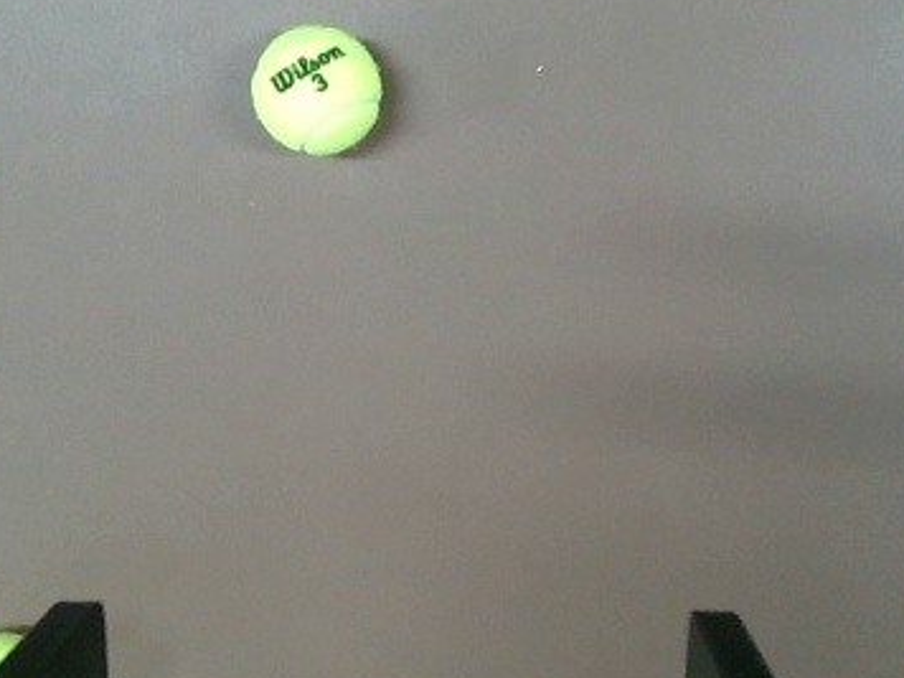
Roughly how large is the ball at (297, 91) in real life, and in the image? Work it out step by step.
Actual size ≈ 7.1 cm
Opposite edges: (250, 91), (384, 91)
Apparent size = 384 - 250 = 134 px
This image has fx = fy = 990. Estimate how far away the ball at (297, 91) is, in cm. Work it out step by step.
Depth = focal length * actual size / apparent size = 990 * 7.1 / 134 = 52.5 cm
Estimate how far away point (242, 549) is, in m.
0.62
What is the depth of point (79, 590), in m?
0.63
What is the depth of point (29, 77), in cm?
56.9
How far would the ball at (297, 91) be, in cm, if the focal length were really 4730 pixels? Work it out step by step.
Depth = focal length * actual size / apparent size = 4730 * 7.1 / 134 = 250.6 cm
